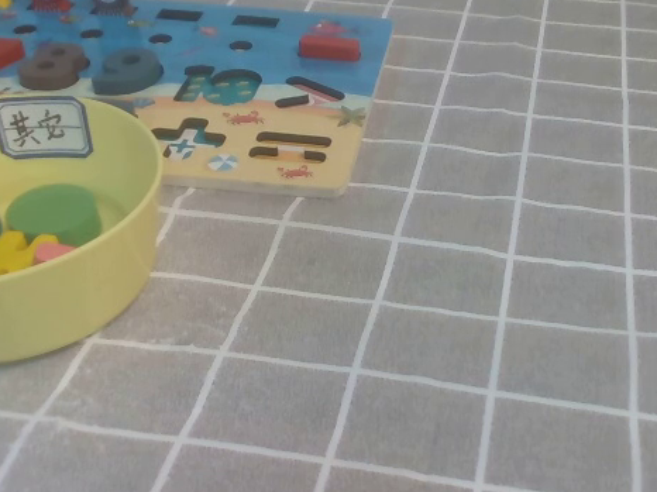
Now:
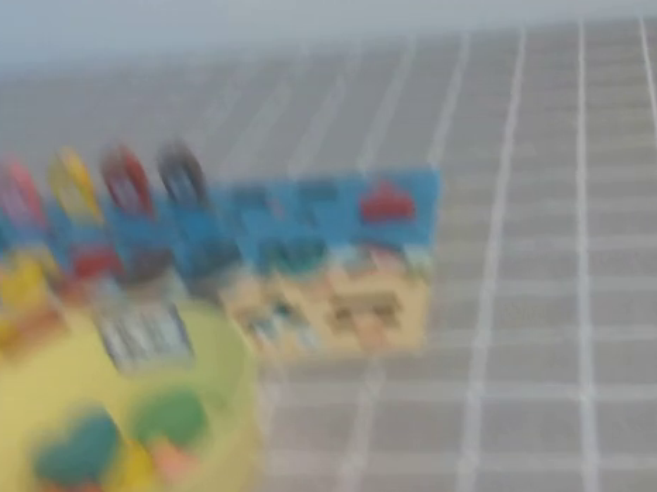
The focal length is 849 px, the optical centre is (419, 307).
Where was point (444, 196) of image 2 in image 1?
[393, 50]
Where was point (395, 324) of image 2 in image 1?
[321, 166]
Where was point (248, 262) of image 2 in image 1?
[170, 81]
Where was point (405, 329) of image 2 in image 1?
[331, 172]
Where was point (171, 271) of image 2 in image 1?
[81, 75]
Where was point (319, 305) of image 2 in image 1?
[242, 136]
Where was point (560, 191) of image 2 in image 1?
[514, 63]
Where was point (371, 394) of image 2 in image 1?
[285, 228]
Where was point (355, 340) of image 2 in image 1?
[276, 177]
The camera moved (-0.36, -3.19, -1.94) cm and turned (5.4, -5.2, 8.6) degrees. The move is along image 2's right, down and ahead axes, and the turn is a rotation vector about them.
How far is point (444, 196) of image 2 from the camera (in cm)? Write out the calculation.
Same point in image 1: (393, 50)
Lens distortion: small
Corrected for the turn = (393, 50) rotated by (-5.4, 5.2, -8.6) degrees = (438, 136)
Disparity in y = 136 - 196 = -60 px
Pixels from centre = 136 - 307 = -171 px
Depth = (focal length * move down - pixels from centre * move ahead) / disparity = (849 * (-3.19) - (-171) * (-1.94)) / (-60) = (-2708.31 - 331.74) / (-60) = -3040.05 / (-60) = 50.7 cm
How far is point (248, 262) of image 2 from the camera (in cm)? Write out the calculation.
Same point in image 1: (170, 81)
Lens distortion: small
Corrected for the turn = (170, 81) rotated by (-5.4, 5.2, -8.6) degrees = (232, 201)
Disparity in y = 201 - 262 = -61 px
Pixels from centre = 201 - 307 = -106 px
Depth = (focal length * move down - pixels from centre * move ahead) / disparity = (849 * (-3.19) - (-106) * (-1.94)) / (-61) = (-2708.31 - 205.64) / (-61) = -2913.95 / (-61) = 47.8 cm
